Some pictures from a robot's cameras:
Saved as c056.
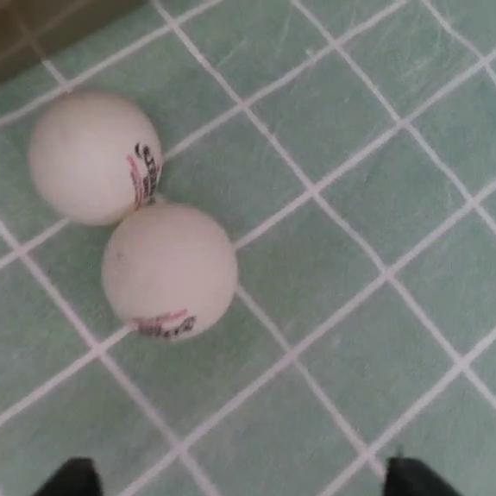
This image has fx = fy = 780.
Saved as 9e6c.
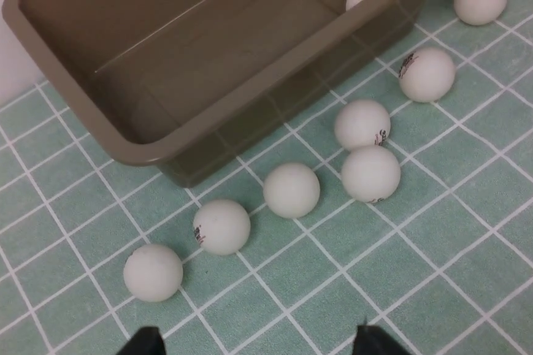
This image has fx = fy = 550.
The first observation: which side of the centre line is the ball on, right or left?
Left.
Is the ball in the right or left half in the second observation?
Right.
